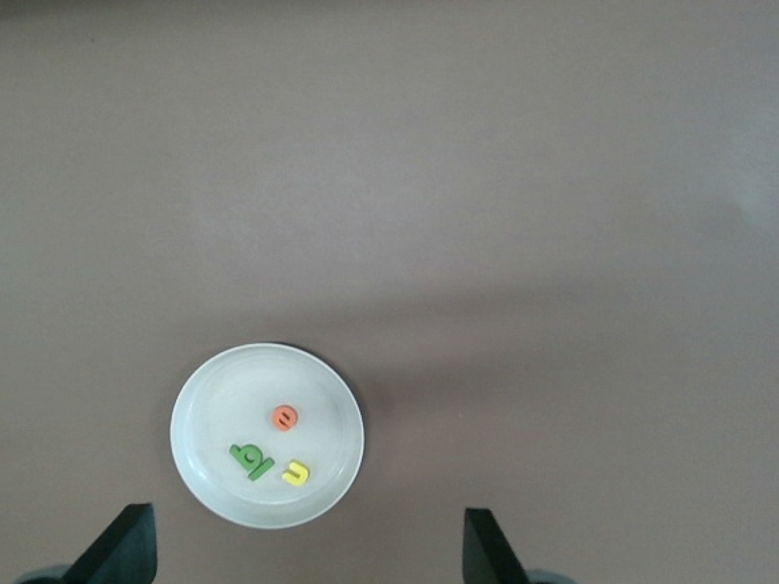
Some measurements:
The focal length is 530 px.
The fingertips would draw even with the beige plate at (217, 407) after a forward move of 0.384 m.
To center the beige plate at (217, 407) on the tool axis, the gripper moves 0.124 m to the left and 0.069 m down.
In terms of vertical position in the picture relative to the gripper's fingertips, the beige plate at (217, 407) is further up.
